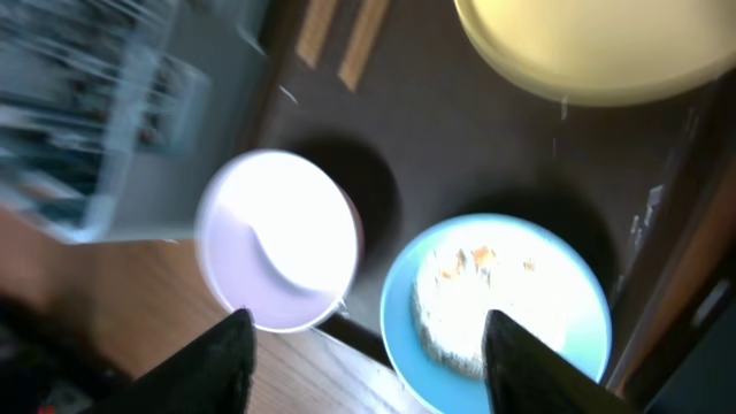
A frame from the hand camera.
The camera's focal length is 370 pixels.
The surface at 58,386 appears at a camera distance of 37 centimetres.
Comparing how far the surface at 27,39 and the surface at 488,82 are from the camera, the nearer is the surface at 488,82.
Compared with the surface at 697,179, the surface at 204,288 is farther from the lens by 12 centimetres.
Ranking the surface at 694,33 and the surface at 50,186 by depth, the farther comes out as the surface at 50,186.
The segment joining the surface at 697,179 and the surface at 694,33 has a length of 8 centimetres.
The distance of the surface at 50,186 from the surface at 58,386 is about 22 centimetres.
